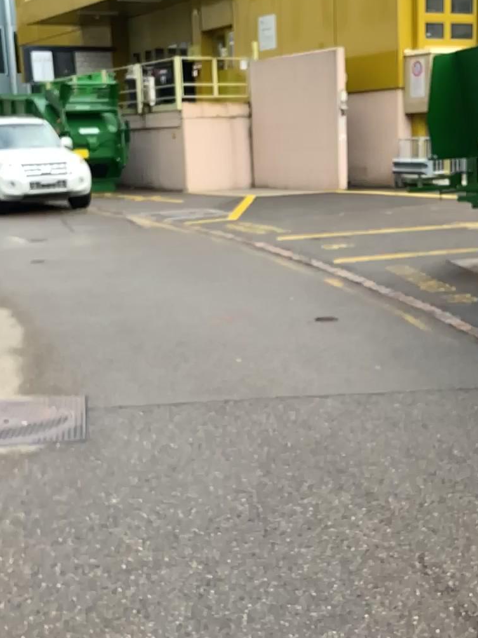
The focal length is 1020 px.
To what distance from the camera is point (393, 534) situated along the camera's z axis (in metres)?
3.83

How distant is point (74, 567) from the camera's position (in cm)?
360

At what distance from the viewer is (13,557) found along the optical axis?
3690 mm

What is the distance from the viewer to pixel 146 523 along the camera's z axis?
3.95 m

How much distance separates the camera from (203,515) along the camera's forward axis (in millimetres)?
4017

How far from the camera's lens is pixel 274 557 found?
3.64m

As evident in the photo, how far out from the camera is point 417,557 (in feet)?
11.9
